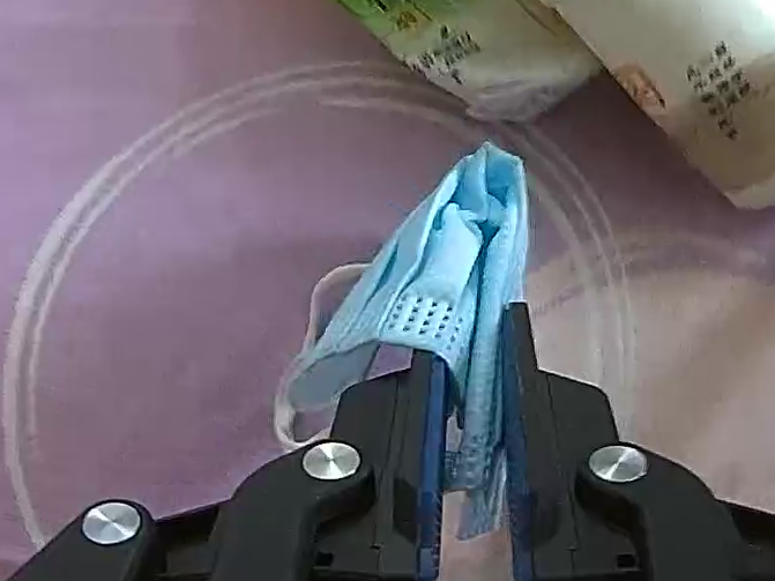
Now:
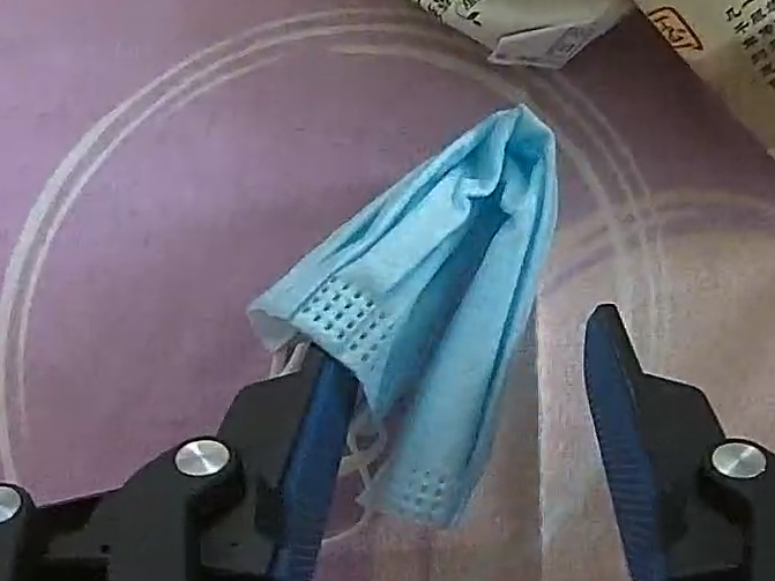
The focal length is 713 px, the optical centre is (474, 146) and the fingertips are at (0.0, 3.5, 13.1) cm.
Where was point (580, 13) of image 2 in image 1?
[552, 71]
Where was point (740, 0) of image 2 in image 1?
[700, 60]
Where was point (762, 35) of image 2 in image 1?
[719, 91]
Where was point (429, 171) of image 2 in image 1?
[436, 203]
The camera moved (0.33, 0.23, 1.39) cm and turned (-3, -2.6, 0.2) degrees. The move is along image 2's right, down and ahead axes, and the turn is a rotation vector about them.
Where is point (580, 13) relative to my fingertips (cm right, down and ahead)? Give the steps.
Match in image 1: (552, 71)
Lens distortion: too large to triangulate
Estimated depth ~ 15.4 cm
Right of the camera = (x - centre x) * depth / focal length = (580 - 474) * 15.4 / 713 = 2.3 cm
Down from the camera = (y - centre y) * depth / focal length = (13 - 146) * 15.4 / 713 = -2.9 cm
From the fingertips = (right, down, depth) - fingertips = (2.3, -2.9, 15.4) - (0.0, 3.5, 13.1) = (2.3, -6.4, 2.3) cm
Between the fingers? no
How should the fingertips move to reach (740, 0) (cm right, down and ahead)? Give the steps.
Match in image 1: (700, 60)
Lens distortion: too large to triangulate
Estimated depth ~ 13.5 cm
Right of the camera ~ 5.4 cm
Down from the camera ~ -3.0 cm
From the fingertips = (right, down, depth) - fingertips = (5.4, -3.0, 13.5) - (0.0, 3.5, 13.1) = (5.4, -6.5, 0.4) cm
Between the fingers? no
